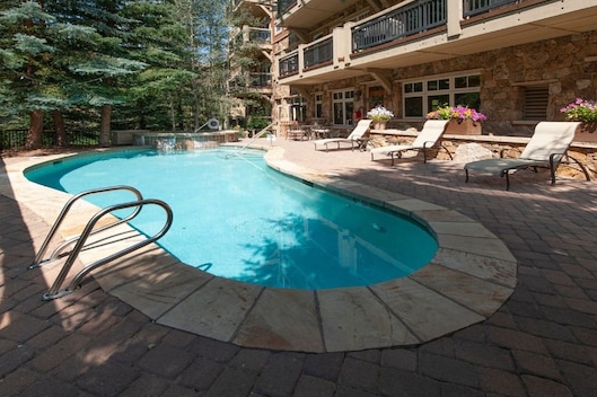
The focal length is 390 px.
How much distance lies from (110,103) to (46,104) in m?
1.98

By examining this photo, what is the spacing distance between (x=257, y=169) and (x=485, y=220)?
778 cm

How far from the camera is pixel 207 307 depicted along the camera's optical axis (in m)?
2.58

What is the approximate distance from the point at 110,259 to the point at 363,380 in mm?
2180

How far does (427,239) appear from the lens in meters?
4.55

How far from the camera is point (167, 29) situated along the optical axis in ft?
53.6

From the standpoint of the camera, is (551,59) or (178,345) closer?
(178,345)

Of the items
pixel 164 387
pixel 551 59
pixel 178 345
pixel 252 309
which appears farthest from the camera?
pixel 551 59

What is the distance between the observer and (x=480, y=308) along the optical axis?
8.49ft

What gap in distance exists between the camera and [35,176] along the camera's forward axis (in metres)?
10.3

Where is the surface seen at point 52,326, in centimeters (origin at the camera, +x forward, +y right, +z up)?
(234, -152, -79)

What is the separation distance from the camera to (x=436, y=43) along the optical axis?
9513 mm

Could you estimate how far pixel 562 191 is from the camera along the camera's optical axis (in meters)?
6.20

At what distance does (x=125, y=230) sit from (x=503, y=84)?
9730 millimetres

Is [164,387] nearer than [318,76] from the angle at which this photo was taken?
Yes

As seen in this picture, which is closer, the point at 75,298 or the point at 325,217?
the point at 75,298

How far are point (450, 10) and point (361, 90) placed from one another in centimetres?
698

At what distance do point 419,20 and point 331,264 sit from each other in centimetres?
799

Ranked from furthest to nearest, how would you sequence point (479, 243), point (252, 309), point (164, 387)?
point (479, 243)
point (252, 309)
point (164, 387)

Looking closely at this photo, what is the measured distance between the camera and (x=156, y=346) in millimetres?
2138

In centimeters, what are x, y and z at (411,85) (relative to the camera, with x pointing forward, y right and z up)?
(1325, 372, 374)

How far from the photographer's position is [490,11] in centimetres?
828

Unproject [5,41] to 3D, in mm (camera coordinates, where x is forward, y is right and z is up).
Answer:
(12607, -9602, 5145)
